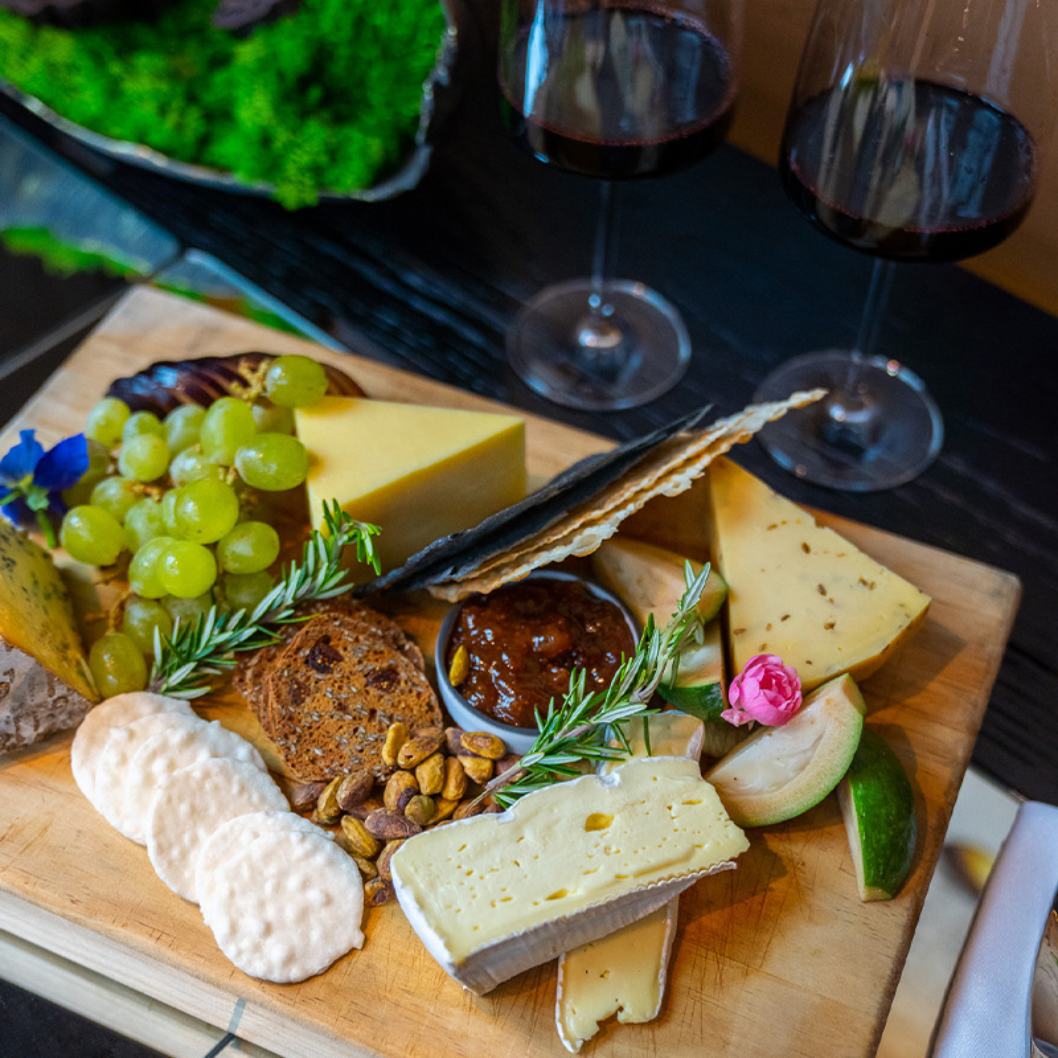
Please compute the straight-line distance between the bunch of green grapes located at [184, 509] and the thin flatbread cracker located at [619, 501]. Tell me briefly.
Somewhere around 128 mm.
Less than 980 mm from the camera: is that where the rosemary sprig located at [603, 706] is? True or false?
true
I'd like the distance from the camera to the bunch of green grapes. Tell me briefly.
I'd say 496 mm.
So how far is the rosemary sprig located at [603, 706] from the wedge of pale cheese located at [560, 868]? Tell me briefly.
About 47 mm, straight-line.
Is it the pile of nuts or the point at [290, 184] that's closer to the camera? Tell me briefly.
The pile of nuts is in front.
